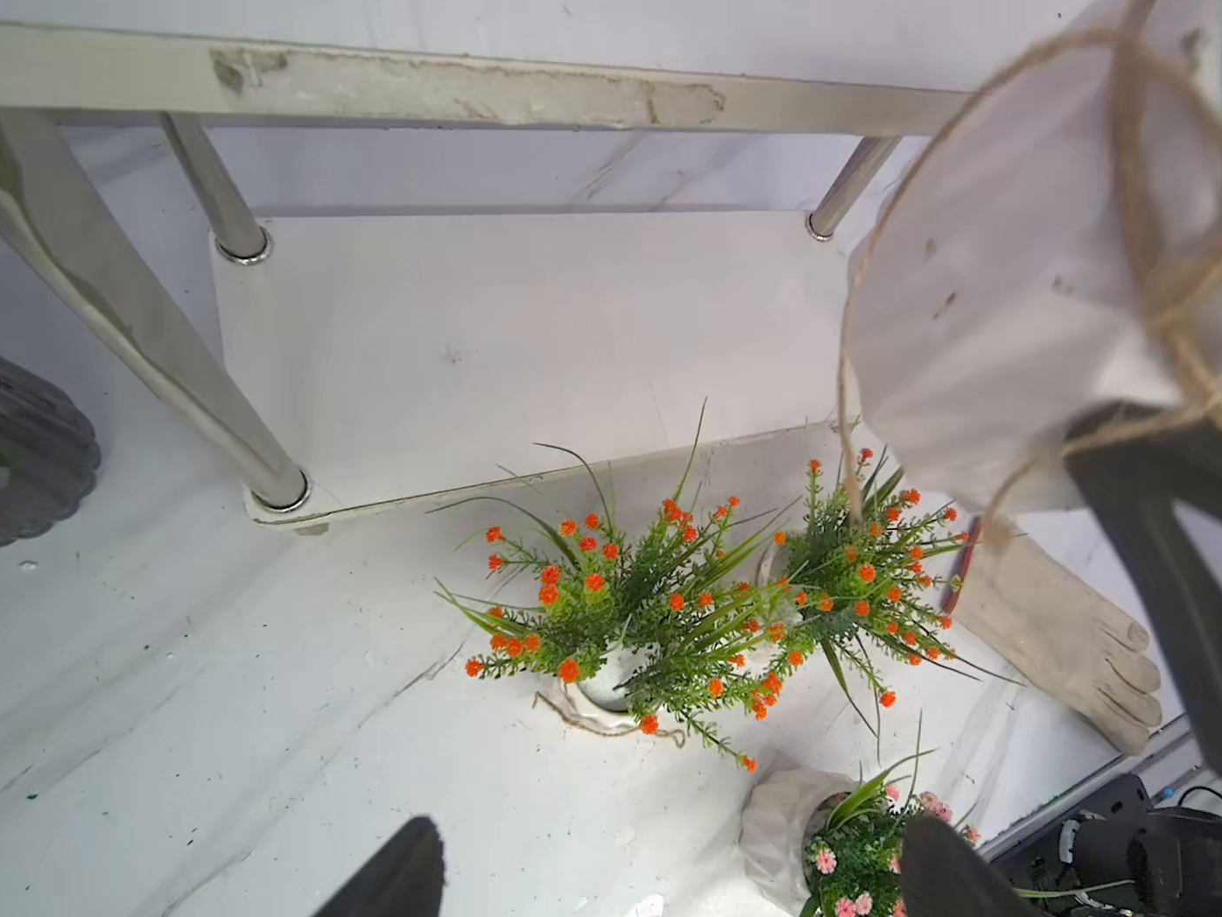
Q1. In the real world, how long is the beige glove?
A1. About 24.2 centimeters.

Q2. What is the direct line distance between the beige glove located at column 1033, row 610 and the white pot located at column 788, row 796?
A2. About 34.1 centimeters.

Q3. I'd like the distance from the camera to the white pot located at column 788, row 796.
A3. About 40.5 centimeters.

